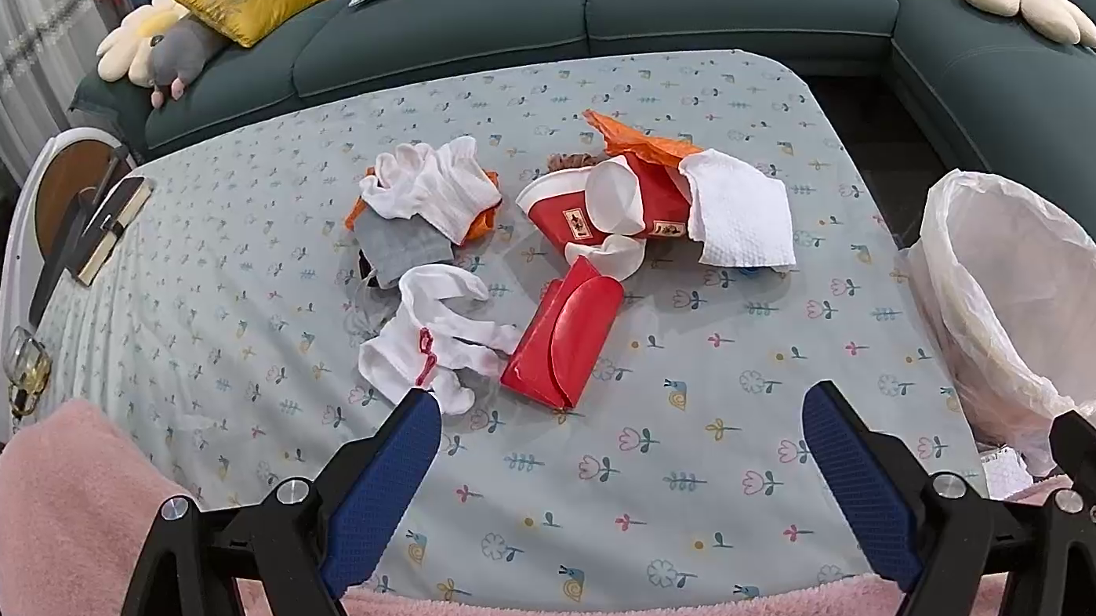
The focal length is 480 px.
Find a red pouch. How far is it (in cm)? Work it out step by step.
Pixel: (557, 352)
Opposite edges: (535, 400), (595, 270)
Size in the image = √((595 − 535)² + (400 − 270)²) = 143 px
Real size ≈ 9.1 cm
Distance from the camera = focal length × real size ÷ size in the image = 480 × 9.1 ÷ 143 = 30.5 cm
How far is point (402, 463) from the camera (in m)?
0.091
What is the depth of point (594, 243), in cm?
34.5
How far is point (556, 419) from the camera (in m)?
0.289
